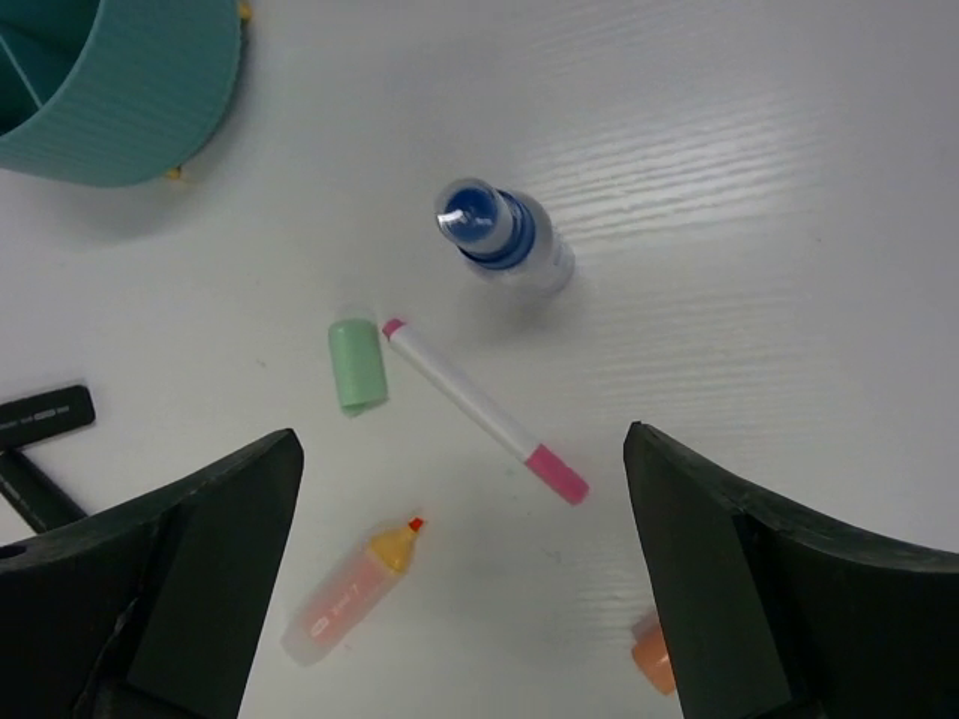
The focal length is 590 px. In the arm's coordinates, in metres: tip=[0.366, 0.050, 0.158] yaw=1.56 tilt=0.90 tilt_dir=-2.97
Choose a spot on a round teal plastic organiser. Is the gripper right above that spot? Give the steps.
Round teal plastic organiser: at (117, 86)
Going straight down, the gripper lands at: (536, 404)
Gap right in the image ≈ -0.152 m
Gap up in the image ≈ 0.132 m
Image right, in the arm's axes = (cos(yaw), sin(yaw)) = (cos(1.56), sin(1.56)) = (0.011, 1.000)
Image up, in the arm's axes = (-sin(yaw), cos(yaw)) = (-1.000, 0.011)
Move = gap right × image right + gap up × image up = -0.152 × (0.011, 1.000) + 0.132 × (-1.000, 0.011) = (-0.134, -0.151) m
Target = tip + move = (0.366, 0.050) + (-0.134, -0.151) = (0.232, -0.101) m
Distance to move = √((-0.134)² + (-0.151)²) = 0.202 m
Lined up (within 0.02 m)? 0.202 ≥ 0.02, so no
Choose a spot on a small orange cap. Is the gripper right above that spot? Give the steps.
Small orange cap: at (651, 655)
Going straight down, the gripper lands at: (536, 404)
Gap right in the image ≈ 0.051 m
Gap up in the image ≈ -0.112 m
Image right, in the arm's axes = (cos(yaw), sin(yaw)) = (cos(1.56), sin(1.56)) = (0.011, 1.000)
Image up, in the arm's axes = (-sin(yaw), cos(yaw)) = (-1.000, 0.011)
Move = gap right × image right + gap up × image up = 0.051 × (0.011, 1.000) + (-0.112) × (-1.000, 0.011) = (0.113, 0.050) m
Target = tip + move = (0.366, 0.050) + (0.113, 0.050) = (0.479, 0.100) m
Distance to move = √(0.113² + 0.050²) = 0.124 m
Lined up (within 0.02 m)? 0.124 ≥ 0.02, so no
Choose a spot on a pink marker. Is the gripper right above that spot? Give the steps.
Pink marker: at (444, 375)
Going straight down, the gripper lands at: (536, 404)
Gap right in the image ≈ -0.043 m
Gap up in the image ≈ 0.015 m
Image right, in the arm's axes = (cos(yaw), sin(yaw)) = (cos(1.56), sin(1.56)) = (0.011, 1.000)
Image up, in the arm's axes = (-sin(yaw), cos(yaw)) = (-1.000, 0.011)
Move = gap right × image right + gap up × image up = -0.043 × (0.011, 1.000) + 0.015 × (-1.000, 0.011) = (-0.015, -0.043) m
Target = tip + move = (0.366, 0.050) + (-0.015, -0.043) = (0.351, 0.007) m
Distance to move = √((-0.015)² + (-0.043)²) = 0.046 m
Lined up (within 0.02 m)? 0.046 ≥ 0.02, so no
